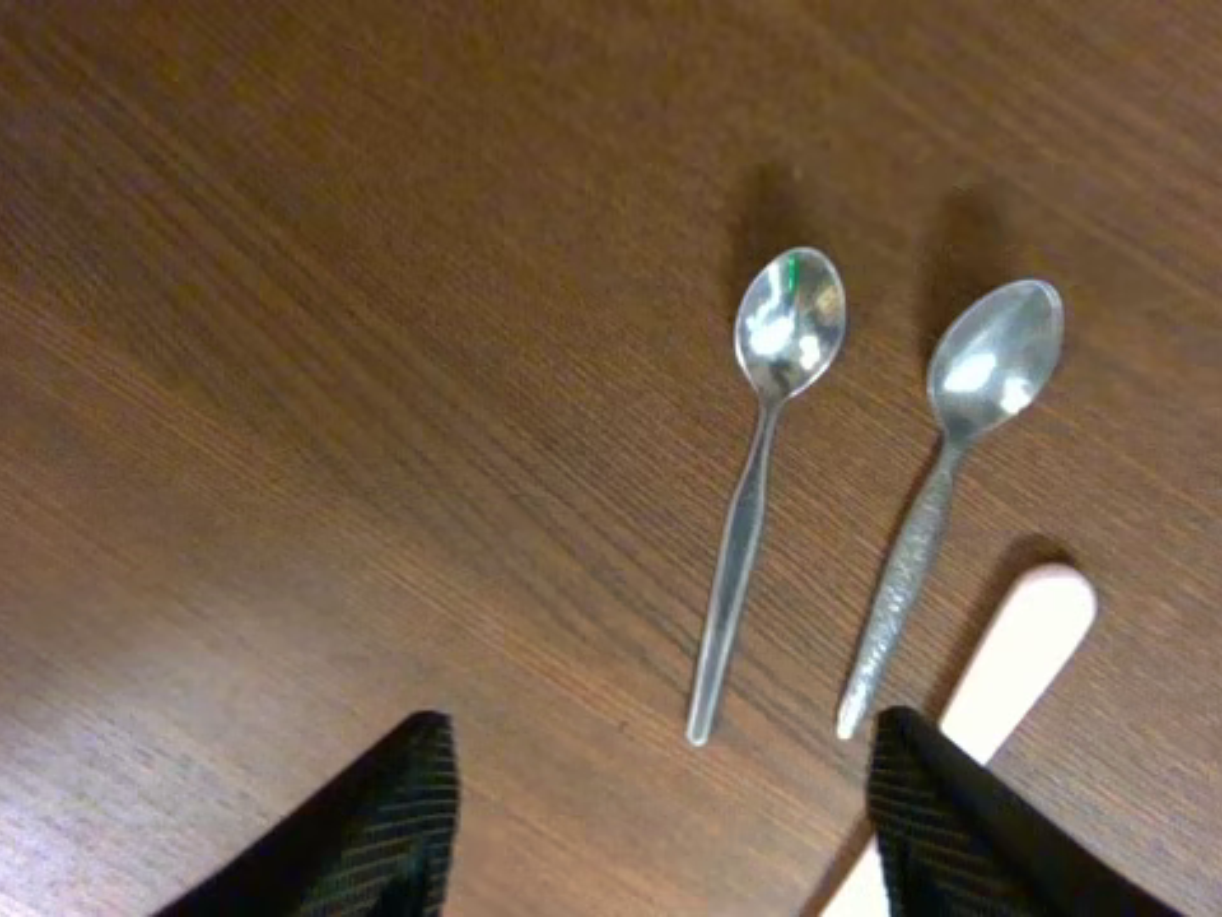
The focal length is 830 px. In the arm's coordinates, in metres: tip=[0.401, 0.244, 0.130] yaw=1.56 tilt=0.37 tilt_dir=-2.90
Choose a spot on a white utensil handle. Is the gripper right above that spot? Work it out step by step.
White utensil handle: at (1050, 610)
Going straight down, the gripper lands at: (714, 534)
Gap right in the picture ≈ 0.090 m
Gap up in the picture ≈ -0.018 m
Picture right, in the arm's axes = (cos(yaw), sin(yaw)) = (cos(1.56), sin(1.56)) = (0.011, 1.000)
Picture up, in the arm's axes = (-sin(yaw), cos(yaw)) = (-1.000, 0.011)
Move = gap right × picture right + gap up × picture up = 0.090 × (0.011, 1.000) + (-0.018) × (-1.000, 0.011) = (0.019, 0.090) m
Goal = tip + move = (0.401, 0.244) + (0.019, 0.090) = (0.420, 0.334) m
Length of the move = √(0.019² + 0.090²) = 0.092 m
Lined up (within 0.02 m)? 0.092 ≥ 0.02, so no
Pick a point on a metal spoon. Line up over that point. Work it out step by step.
Metal spoon: at (991, 365)
Going straight down, the gripper lands at: (714, 534)
Gap right in the picture ≈ 0.069 m
Gap up in the picture ≈ 0.047 m
Picture right, in the arm's axes = (cos(yaw), sin(yaw)) = (cos(1.56), sin(1.56)) = (0.011, 1.000)
Picture up, in the arm's axes = (-sin(yaw), cos(yaw)) = (-1.000, 0.011)
Move = gap right × picture right + gap up × picture up = 0.069 × (0.011, 1.000) + 0.047 × (-1.000, 0.011) = (-0.046, 0.070) m
Goal = tip + move = (0.401, 0.244) + (-0.046, 0.070) = (0.355, 0.314) m
Length of the move = √((-0.046)² + 0.070²) = 0.084 m
Lined up already (within 0.02 m)? 0.084 ≥ 0.02, so no
